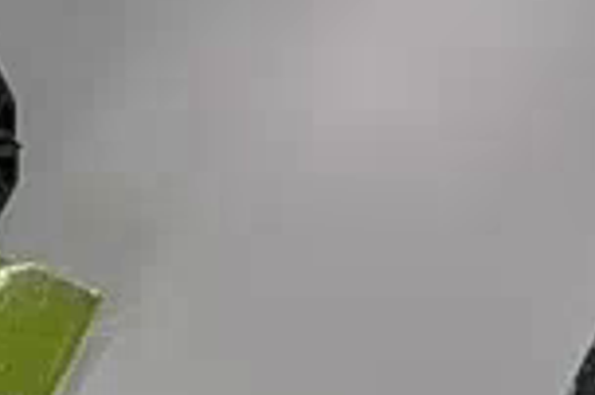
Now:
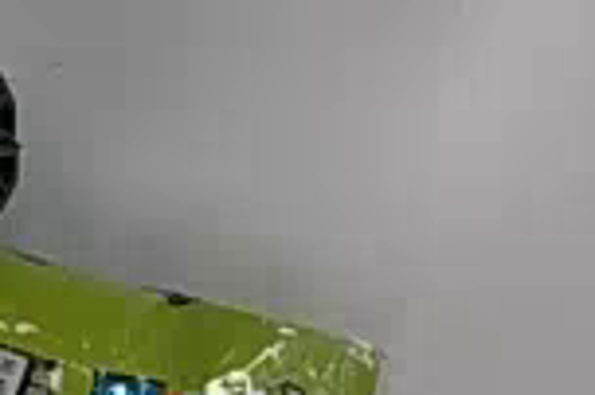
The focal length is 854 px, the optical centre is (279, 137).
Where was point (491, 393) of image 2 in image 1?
[247, 336]
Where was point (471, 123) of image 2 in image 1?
[257, 26]
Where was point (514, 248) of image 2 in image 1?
[294, 177]
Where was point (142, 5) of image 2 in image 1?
out of view
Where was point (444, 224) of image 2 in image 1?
[208, 141]
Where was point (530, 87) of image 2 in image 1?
out of view
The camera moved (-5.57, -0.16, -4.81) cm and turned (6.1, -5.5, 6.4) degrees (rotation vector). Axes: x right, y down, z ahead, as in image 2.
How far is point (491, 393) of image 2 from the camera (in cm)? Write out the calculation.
Same point in image 1: (247, 336)
Lens distortion: small
With the camera's turn undone = (247, 336) rotated by (-6.1, 5.5, -6.4) degrees = (358, 433)
Shift in x = 358 - 491 = -133 px
Pixels from centre = 358 - 279 = 79 px
Depth = (focal length * move right - pixels from centre * move ahead) / shift = (854 * (-5.57) - 79 * (-4.81)) / (-133) = (-4756.78 - (-379.99)) / (-133) = -4376.79 / (-133) = 32.9 cm
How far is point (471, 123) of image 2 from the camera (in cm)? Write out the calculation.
Same point in image 1: (257, 26)
Lens distortion: small
With the camera's turn undone = (257, 26) rotated by (-6.1, 5.5, -6.4) degrees = (332, 116)
Shift in x = 332 - 471 = -139 px
Pixels from centre = 332 - 279 = 53 px
Depth = (focal length * move right - pixels from centre * move ahead) / shift = (854 * (-5.57) - 53 * (-4.81)) / (-139) = (-4756.78 - (-254.93)) / (-139) = -4501.85 / (-139) = 32.4 cm
